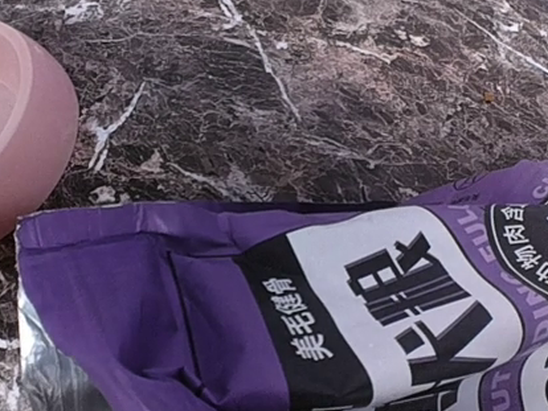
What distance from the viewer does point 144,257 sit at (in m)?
0.112

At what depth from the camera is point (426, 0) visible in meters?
0.344

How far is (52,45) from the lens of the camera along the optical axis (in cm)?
29.5

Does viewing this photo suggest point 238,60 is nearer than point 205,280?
No

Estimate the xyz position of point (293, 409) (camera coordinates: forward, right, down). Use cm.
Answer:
(8.6, 0.4, 4.1)

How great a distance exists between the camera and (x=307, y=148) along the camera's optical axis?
0.286 metres

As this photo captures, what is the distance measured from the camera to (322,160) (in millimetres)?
284

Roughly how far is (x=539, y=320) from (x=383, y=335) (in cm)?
4.7

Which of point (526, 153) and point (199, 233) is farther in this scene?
point (526, 153)

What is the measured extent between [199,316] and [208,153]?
0.615ft

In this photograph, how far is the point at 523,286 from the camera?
110 millimetres

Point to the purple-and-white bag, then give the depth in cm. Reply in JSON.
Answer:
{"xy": [438, 348], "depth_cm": 9.4}

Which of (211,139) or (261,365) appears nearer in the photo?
(261,365)

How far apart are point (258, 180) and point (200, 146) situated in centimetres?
4.3

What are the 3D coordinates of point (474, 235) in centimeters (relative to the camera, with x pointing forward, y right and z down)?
(12.2, 5.8, 0.8)

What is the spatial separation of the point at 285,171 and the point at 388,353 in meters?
0.194

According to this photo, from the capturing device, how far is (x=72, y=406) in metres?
0.128

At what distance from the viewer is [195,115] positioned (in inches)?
11.24
